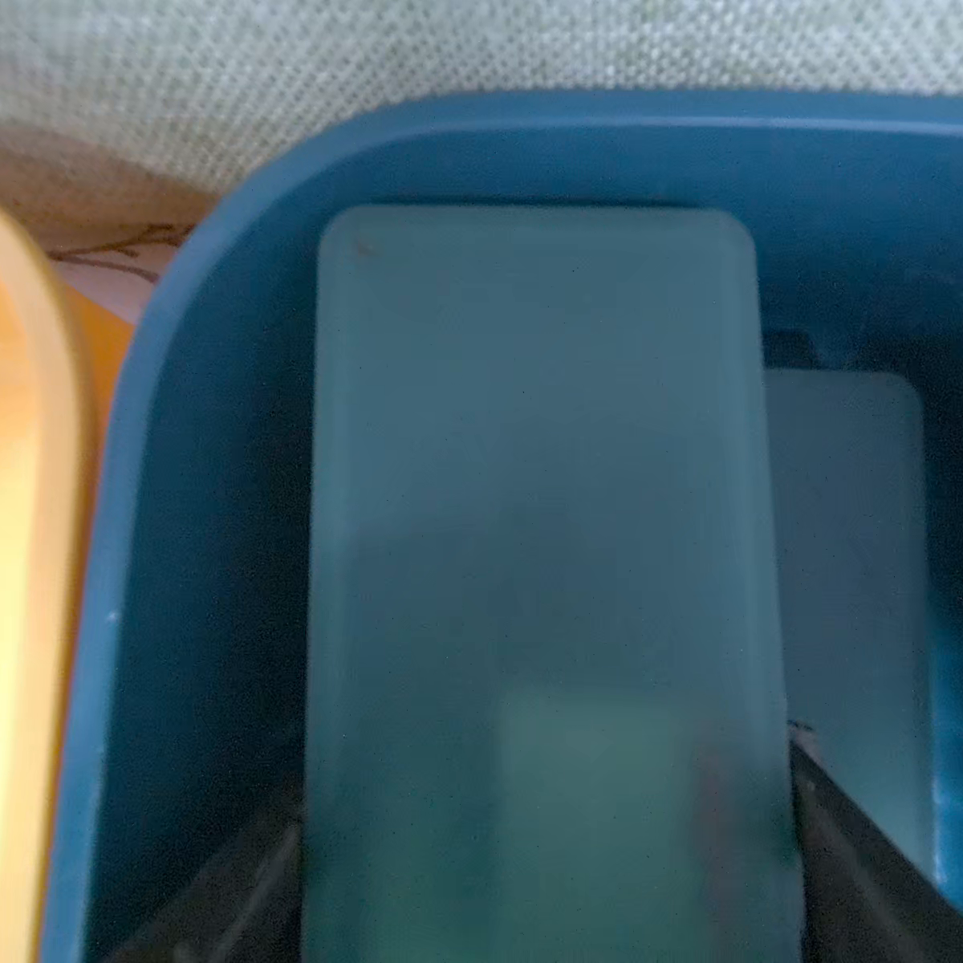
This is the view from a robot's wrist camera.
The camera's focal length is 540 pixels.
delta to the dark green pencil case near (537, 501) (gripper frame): Left 0.4 cm, then up 5.1 cm, then forward 0.2 cm.
